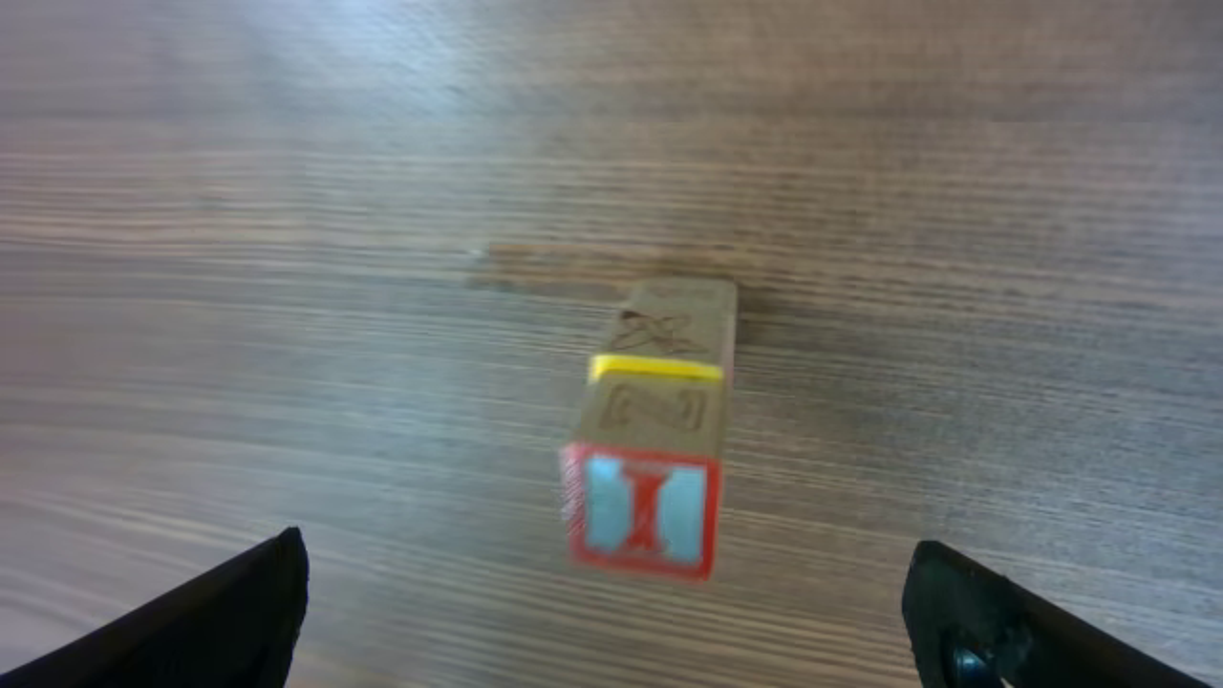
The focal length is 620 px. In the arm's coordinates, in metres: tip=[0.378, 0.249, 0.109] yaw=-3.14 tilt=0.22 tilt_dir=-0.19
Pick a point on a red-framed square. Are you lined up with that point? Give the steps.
Red-framed square: at (576, 455)
Spot straight below the gripper: (633, 478)
Error right in the image ≈ -0.011 m
Error up in the image ≈ 0.002 m
Image right, in the arm's axes = (cos(yaw), sin(yaw)) = (cos(-3.14), sin(-3.14)) = (-1.000, -0.002)
Image up, in the arm's axes = (-sin(yaw), cos(yaw)) = (0.002, -1.000)
Move = error right × image right + error up × image up = -0.011 × (-1.000, -0.002) + 0.002 × (0.002, -1.000) = (0.011, -0.002) m
Goal = tip + move = (0.378, 0.249) + (0.011, -0.002) = (0.389, 0.247) m
Length of the move = √(0.011² + (-0.002)²) = 0.011 m
Lined up (within 0.02 m)? 0.011 < 0.02, so yes
